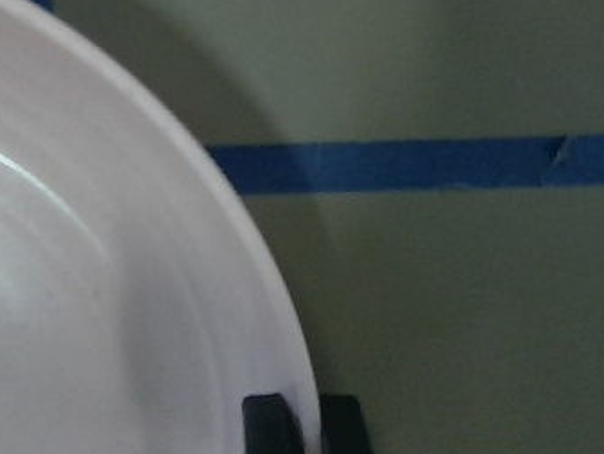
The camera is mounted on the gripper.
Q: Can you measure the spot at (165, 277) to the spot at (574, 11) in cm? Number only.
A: 9.1
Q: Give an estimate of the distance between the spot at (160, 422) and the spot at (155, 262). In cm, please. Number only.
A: 3.4
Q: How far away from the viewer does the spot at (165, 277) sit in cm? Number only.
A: 15.8
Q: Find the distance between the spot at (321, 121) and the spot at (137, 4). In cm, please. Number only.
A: 4.1
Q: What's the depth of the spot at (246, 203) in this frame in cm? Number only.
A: 16.2
